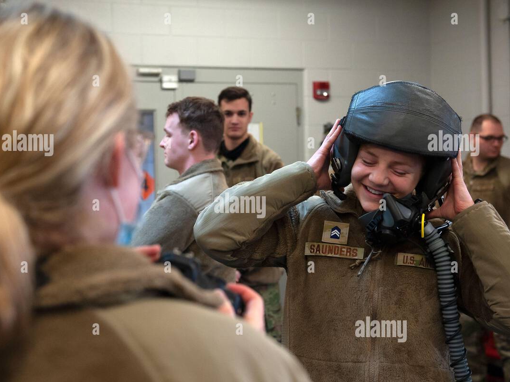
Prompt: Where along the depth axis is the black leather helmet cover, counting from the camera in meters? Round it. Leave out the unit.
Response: 2.0

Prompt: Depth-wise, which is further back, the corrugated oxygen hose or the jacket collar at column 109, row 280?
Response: corrugated oxygen hose

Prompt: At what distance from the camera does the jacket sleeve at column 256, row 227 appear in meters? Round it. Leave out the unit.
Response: 2.1

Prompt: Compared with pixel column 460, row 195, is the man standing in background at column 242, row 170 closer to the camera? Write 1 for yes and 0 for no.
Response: 0

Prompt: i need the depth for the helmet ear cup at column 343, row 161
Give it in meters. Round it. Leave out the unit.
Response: 2.1

